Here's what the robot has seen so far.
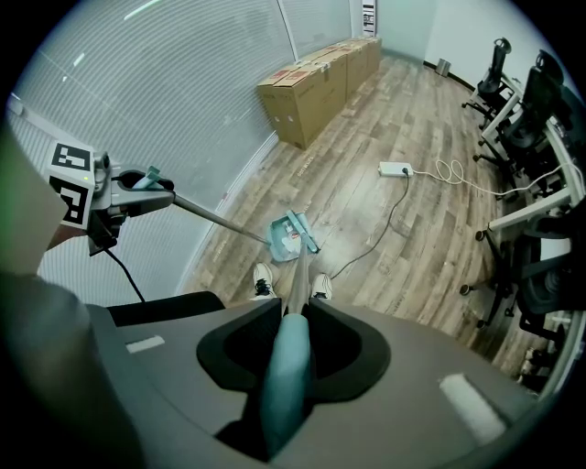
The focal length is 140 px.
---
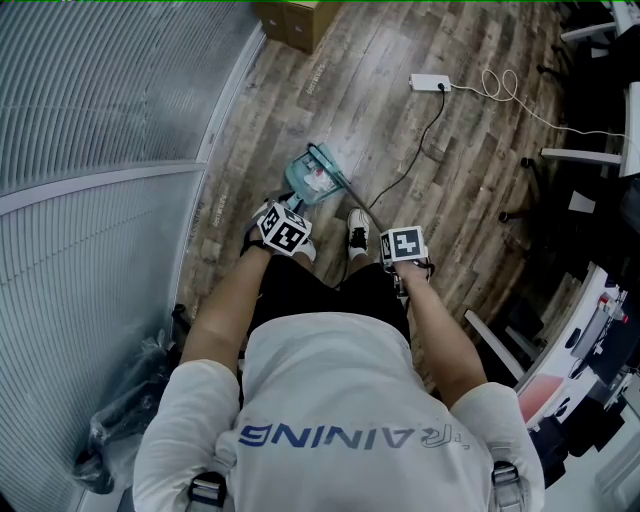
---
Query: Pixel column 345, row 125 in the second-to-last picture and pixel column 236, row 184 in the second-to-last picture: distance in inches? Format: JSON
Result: {"value_in": 36.9}
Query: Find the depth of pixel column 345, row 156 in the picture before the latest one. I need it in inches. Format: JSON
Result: {"value_in": 32.4}
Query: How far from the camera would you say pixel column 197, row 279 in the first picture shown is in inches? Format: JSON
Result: {"value_in": 34.3}
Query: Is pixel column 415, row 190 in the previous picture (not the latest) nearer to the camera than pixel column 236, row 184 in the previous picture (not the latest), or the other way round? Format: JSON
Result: {"value": "pixel column 415, row 190 in the previous picture (not the latest)"}
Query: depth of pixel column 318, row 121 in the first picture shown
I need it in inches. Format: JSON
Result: {"value_in": 31.2}
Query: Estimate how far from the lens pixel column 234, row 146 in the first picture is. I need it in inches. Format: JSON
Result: {"value_in": 29.0}
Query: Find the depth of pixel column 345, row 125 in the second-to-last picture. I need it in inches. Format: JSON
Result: {"value_in": 34.6}
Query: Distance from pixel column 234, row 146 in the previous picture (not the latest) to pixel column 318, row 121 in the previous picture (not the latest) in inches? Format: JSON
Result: {"value_in": 22.8}
